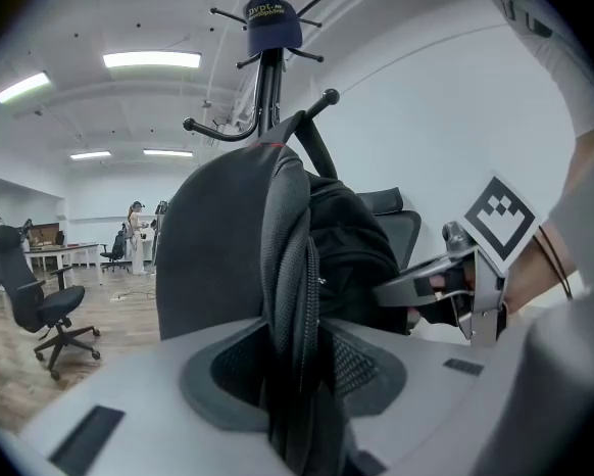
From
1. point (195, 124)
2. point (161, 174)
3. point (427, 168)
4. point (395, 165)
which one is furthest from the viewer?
point (161, 174)

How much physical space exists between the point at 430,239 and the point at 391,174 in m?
0.460

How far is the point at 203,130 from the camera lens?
19.2 cm

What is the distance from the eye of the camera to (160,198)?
133.08 inches

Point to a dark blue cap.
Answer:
[274, 30]

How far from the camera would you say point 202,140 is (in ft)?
9.351

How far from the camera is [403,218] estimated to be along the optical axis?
29.13 inches

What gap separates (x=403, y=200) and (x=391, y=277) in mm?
870

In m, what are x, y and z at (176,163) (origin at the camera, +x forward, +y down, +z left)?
(3.588, -2.226, 3.535)

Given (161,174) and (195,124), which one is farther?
(161,174)

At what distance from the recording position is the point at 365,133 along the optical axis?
97.2 centimetres

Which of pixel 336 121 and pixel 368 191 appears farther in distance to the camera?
pixel 336 121

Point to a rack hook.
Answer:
[318,106]

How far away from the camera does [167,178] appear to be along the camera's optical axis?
3.465 meters

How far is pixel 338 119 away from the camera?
115.6cm

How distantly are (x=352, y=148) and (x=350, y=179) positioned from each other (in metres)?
0.250

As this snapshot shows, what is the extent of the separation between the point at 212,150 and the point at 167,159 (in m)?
1.473

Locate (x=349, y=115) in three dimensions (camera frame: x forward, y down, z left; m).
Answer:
(1.064, -1.013, -0.440)

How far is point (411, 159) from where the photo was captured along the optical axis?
0.748 m
